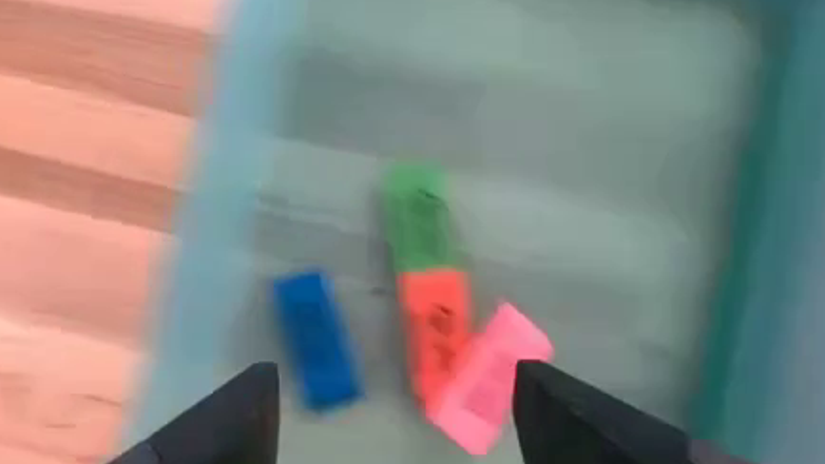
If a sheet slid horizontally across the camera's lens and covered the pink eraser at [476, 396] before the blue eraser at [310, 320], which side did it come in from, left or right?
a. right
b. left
a
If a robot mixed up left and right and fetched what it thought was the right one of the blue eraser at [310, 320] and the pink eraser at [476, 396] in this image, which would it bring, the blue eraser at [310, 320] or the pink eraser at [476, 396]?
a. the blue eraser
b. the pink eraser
a
